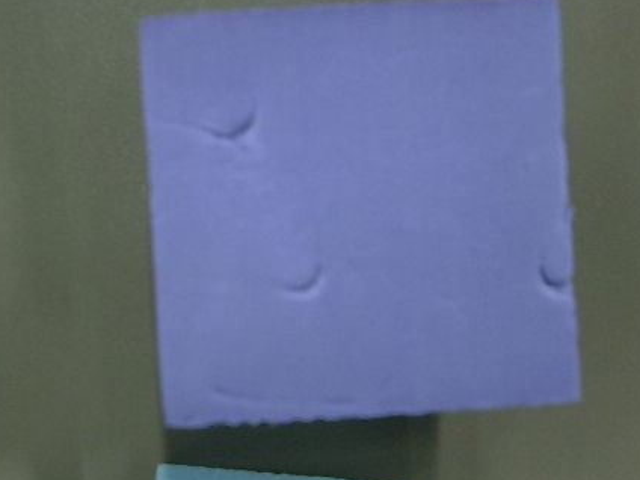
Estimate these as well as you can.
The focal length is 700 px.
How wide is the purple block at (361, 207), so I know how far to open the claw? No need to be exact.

about 60 millimetres

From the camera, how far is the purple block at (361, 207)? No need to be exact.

about 101 millimetres

